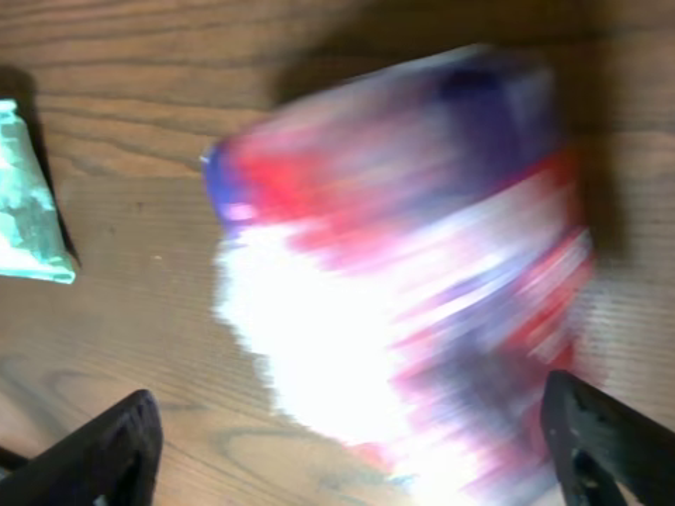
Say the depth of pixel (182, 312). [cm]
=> Approximately 30.0cm.
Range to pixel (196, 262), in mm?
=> Approximately 271mm.
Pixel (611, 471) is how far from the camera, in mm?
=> Approximately 74mm.
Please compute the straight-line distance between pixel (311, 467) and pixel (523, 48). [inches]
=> Approximately 11.3in.
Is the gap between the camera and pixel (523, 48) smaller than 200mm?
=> Yes.
